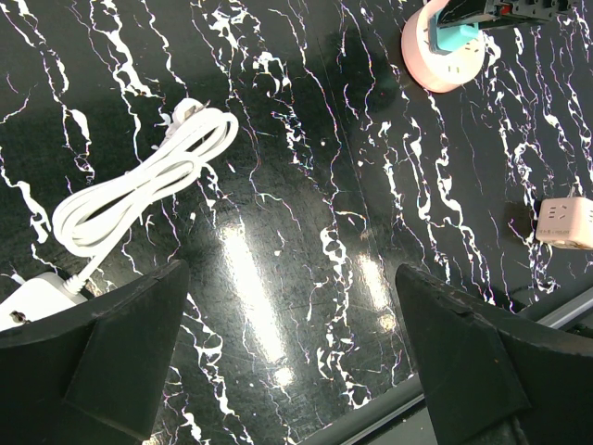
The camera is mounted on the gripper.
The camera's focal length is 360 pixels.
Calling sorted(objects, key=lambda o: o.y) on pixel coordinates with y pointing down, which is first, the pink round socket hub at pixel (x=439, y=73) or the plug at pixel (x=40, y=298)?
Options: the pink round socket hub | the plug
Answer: the pink round socket hub
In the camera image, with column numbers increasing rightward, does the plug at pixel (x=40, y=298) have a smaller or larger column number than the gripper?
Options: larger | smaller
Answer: smaller
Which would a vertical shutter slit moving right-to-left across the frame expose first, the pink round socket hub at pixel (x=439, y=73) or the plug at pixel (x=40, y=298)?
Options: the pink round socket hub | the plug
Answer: the pink round socket hub
